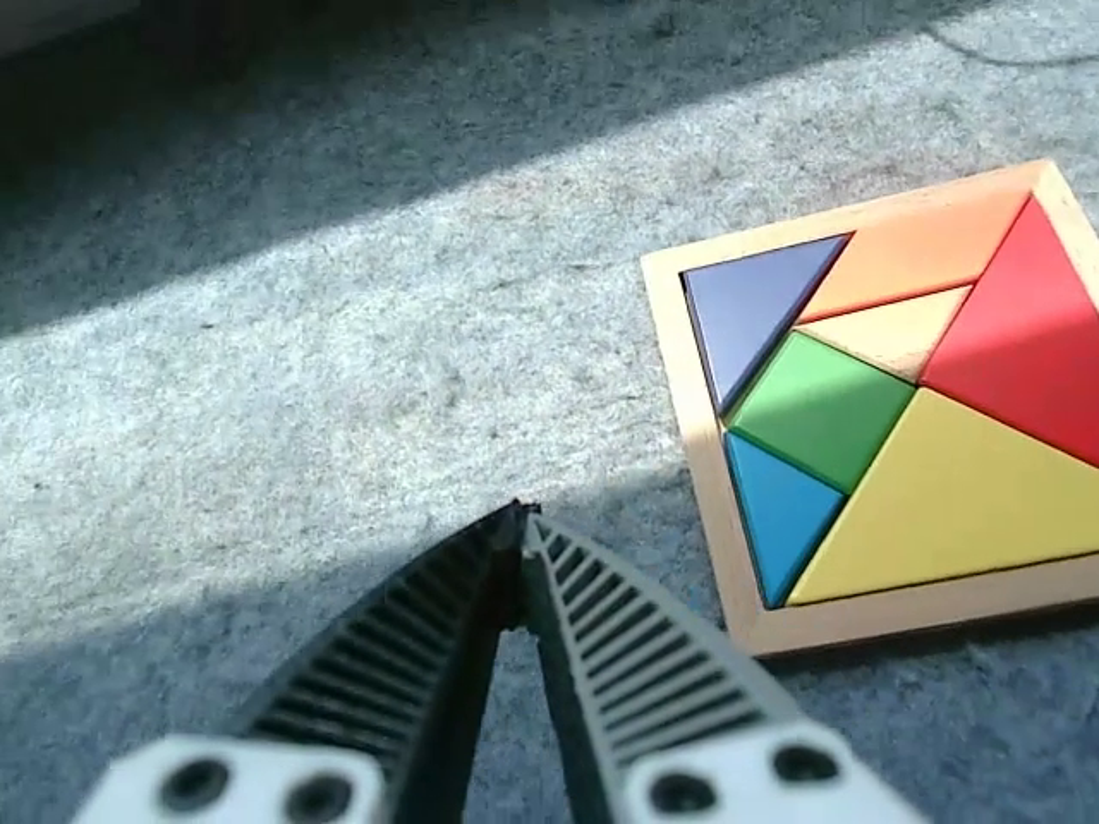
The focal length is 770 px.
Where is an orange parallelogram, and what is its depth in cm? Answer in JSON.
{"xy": [919, 249], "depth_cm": 22.8}
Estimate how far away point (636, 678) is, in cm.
8.9
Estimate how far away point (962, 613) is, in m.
0.182
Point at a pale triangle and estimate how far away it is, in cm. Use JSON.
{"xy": [893, 330], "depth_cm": 21.7}
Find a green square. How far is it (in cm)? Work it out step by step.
Location: (825, 409)
Endpoints: (763, 376), (883, 442)
Span in the image = √((883 − 763)² + (442 − 376)²) = 137 px
Physical span ≈ 3.6 cm
Depth = focal length × physical span ÷ span in the image = 770 × 3.6 ÷ 137 = 20.2 cm
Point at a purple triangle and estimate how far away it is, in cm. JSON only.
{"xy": [754, 301], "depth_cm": 23.2}
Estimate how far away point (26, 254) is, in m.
0.316
